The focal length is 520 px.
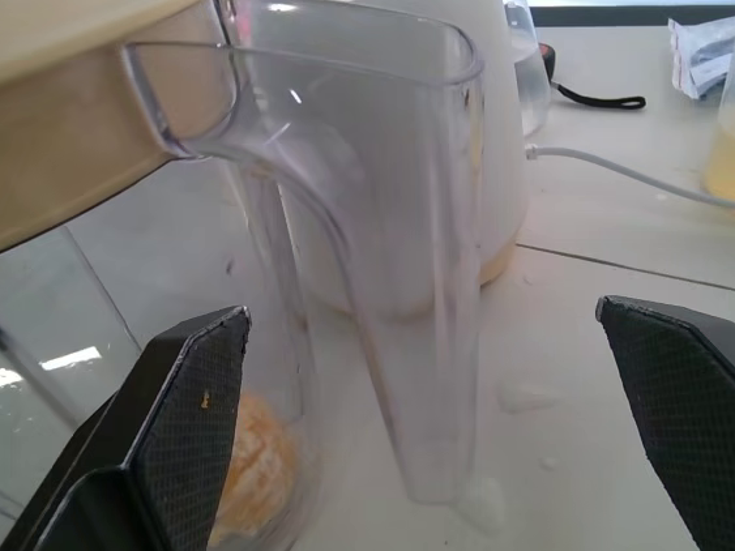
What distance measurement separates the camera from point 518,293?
26.5 centimetres

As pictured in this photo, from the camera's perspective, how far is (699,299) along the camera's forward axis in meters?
0.24

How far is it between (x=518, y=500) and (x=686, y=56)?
0.38 metres

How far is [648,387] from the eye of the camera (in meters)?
0.09

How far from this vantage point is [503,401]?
0.714 feet

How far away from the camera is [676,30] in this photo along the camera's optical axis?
0.45 meters

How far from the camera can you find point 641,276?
0.26m

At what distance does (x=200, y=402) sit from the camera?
0.07 meters

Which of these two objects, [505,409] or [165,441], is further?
[505,409]

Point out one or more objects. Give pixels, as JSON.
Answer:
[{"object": "jar handle", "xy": [405, 277]}]

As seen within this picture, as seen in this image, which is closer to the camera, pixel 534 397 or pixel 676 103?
pixel 534 397

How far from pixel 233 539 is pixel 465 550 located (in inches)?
3.40

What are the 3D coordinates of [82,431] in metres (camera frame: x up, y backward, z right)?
(-0.019, -0.061, -0.035)

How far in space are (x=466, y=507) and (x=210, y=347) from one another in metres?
0.14

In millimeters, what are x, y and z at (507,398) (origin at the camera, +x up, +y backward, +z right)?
(-53, -218, 59)

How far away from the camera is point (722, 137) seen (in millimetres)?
292

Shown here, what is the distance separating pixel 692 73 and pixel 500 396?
0.32 metres

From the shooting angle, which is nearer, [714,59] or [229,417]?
[229,417]
